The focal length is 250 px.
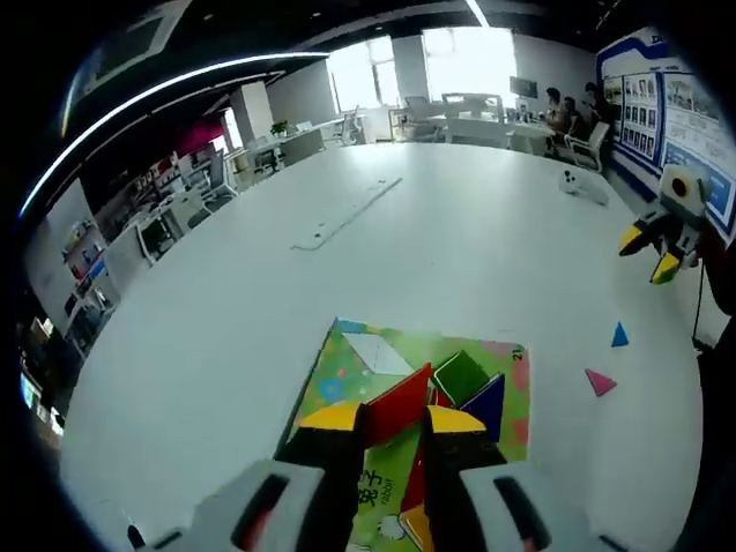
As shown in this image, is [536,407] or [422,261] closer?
[536,407]

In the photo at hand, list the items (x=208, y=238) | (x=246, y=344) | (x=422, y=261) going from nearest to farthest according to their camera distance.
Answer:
(x=246, y=344) → (x=422, y=261) → (x=208, y=238)

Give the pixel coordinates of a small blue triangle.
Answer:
(619, 335)

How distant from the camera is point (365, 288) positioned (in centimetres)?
27.0

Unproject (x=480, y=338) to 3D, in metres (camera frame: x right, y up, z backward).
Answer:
(0.098, -0.054, -0.192)

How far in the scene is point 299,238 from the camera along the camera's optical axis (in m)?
0.393

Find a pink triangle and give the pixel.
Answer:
(599, 382)

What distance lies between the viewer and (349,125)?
9.624 ft

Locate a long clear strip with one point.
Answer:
(344, 216)

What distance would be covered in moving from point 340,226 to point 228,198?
218.6 cm

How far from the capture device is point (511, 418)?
0.115 meters

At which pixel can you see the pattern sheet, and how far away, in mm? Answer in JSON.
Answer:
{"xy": [344, 359], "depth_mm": 178}

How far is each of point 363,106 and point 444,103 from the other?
3.055 meters

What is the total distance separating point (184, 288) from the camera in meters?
0.374

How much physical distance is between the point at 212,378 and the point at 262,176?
13.715ft

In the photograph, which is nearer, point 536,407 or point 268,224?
point 536,407

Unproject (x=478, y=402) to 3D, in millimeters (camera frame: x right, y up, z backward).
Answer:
(71, -81, -130)

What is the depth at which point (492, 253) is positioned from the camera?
27.4cm

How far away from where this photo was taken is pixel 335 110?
3983 mm

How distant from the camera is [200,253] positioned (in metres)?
0.473
